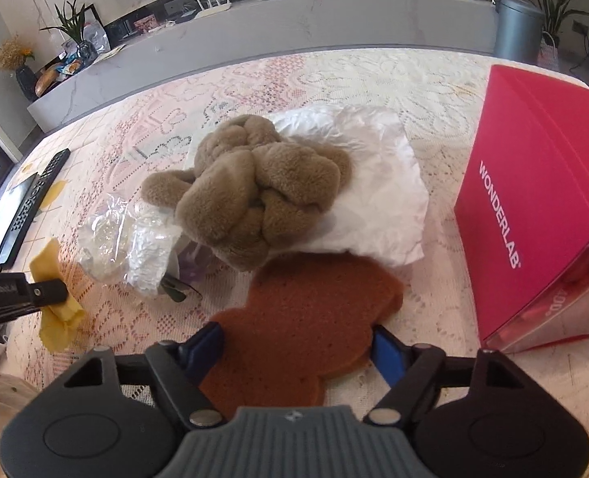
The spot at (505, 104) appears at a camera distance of 10.9 centimeters.
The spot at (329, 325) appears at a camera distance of 14.0 centimeters.
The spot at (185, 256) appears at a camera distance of 16.4 centimeters.
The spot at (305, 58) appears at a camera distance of 39.0 centimeters.
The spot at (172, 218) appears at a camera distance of 17.0 centimeters.
